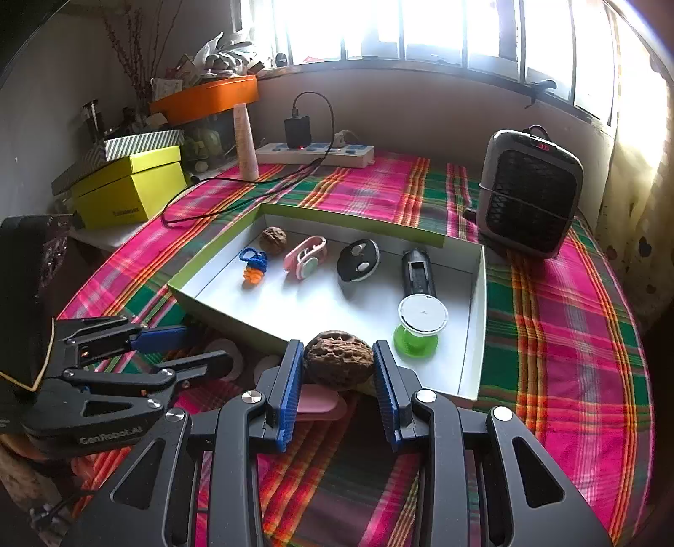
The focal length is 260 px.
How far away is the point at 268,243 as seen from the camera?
9.82 inches

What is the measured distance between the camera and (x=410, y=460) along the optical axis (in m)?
0.124

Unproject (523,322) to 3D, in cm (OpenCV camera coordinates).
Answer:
(16.7, 3.6, 18.4)

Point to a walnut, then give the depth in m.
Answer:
(339,360), 0.102 m

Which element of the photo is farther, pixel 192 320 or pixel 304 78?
pixel 304 78

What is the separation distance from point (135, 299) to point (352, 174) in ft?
1.238

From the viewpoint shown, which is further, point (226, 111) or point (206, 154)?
point (206, 154)

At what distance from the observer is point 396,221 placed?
11.81 inches

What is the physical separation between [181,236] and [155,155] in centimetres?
21.5

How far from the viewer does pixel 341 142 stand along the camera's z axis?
462mm

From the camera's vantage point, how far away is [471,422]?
0.219 ft

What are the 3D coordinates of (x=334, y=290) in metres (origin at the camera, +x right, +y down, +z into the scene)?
(-0.001, 0.008, 0.224)

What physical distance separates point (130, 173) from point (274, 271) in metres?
0.345

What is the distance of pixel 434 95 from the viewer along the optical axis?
426mm

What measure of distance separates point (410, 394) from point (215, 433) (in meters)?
0.066

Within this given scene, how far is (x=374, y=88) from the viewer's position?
1.516 feet

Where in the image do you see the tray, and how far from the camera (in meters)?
[474, 320], 0.172 meters

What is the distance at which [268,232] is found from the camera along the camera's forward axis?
0.831 feet

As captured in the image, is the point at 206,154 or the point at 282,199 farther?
the point at 206,154
